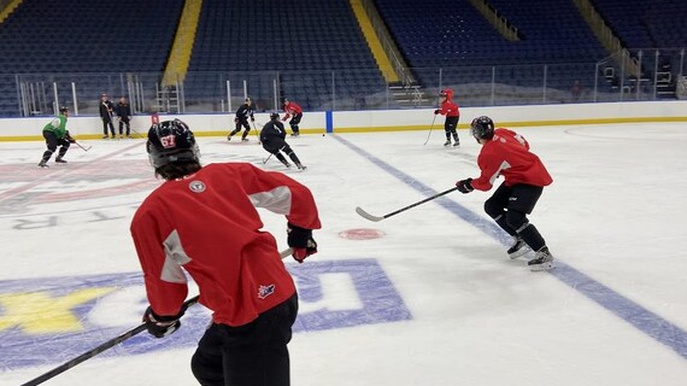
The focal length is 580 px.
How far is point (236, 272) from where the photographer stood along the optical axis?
156cm

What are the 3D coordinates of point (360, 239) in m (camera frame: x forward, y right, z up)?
(4.63, 0.14, -0.37)

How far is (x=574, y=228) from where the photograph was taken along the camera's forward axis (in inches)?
191

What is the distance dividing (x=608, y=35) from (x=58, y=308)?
73.4 ft

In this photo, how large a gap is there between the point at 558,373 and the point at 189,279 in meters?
2.39

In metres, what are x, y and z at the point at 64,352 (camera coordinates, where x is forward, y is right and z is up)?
(2.71, -1.31, -0.75)

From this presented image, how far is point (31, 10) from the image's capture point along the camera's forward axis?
66.5 feet

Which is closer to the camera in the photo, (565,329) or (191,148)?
(191,148)

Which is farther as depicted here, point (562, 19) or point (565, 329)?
point (562, 19)

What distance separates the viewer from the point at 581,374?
7.91ft

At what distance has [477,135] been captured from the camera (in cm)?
389

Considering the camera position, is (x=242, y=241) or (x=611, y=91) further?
(x=611, y=91)

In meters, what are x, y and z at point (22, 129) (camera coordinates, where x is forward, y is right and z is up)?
(14.37, -8.03, 1.58)

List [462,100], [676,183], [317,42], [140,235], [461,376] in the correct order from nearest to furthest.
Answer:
[140,235]
[461,376]
[676,183]
[462,100]
[317,42]

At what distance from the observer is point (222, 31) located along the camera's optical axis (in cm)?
2044

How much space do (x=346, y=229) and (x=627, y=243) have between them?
220 centimetres

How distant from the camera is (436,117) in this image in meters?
15.9

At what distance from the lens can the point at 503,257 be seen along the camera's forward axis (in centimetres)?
410

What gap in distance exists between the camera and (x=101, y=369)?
2.57 meters

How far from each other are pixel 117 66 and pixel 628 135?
1467 cm

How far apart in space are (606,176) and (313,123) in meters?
9.28

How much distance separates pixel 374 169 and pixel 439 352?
6.01 metres

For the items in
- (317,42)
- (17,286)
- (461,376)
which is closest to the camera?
(461,376)
